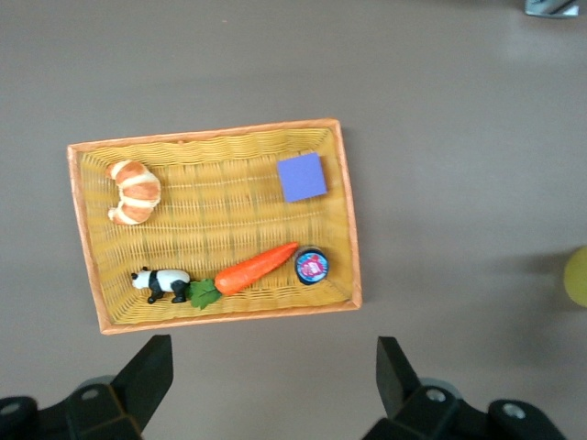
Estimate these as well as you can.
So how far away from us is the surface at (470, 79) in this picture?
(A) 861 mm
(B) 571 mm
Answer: B
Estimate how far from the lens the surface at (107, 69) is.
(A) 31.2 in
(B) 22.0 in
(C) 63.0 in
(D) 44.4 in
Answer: B
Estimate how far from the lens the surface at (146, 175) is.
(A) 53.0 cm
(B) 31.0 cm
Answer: A
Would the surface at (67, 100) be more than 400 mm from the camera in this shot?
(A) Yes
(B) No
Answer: A
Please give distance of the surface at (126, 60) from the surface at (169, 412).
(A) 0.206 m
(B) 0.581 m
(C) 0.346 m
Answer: B
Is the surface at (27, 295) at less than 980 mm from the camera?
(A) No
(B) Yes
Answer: B
